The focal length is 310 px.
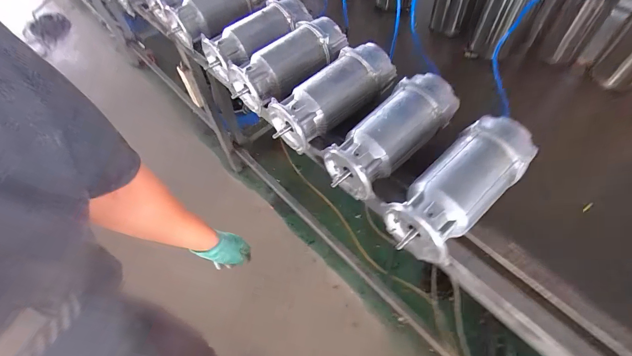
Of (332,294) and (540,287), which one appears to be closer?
(540,287)

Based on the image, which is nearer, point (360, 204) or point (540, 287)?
point (540, 287)

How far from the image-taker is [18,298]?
18.5 centimetres

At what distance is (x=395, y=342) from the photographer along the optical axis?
1227mm

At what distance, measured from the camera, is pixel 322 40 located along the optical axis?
77.0 cm

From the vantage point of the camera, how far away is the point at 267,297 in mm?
1313

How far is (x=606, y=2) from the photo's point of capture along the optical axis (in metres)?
0.727

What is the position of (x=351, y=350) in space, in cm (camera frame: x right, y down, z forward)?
(14.1, 68.6, 122.2)

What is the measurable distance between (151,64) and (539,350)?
98.28 inches

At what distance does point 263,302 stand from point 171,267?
1.330 feet

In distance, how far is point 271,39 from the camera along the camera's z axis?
0.833 meters

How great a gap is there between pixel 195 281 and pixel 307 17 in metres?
1.085

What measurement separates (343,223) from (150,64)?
5.800 feet

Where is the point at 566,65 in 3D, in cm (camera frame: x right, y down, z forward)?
(71.2, -31.8, 87.1)

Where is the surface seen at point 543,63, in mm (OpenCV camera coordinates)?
(666, -334, 900)

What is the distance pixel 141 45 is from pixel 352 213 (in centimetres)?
197.7

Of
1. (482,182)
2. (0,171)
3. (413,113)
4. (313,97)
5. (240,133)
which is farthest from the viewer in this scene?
(240,133)

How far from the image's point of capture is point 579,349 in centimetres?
48.9

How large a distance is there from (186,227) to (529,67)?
1.047 m

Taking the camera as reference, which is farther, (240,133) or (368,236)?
(240,133)

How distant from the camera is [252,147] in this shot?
169.4 cm

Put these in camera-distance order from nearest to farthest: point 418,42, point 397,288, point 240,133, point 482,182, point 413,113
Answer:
point 482,182 → point 413,113 → point 418,42 → point 397,288 → point 240,133

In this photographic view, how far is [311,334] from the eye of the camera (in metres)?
1.260
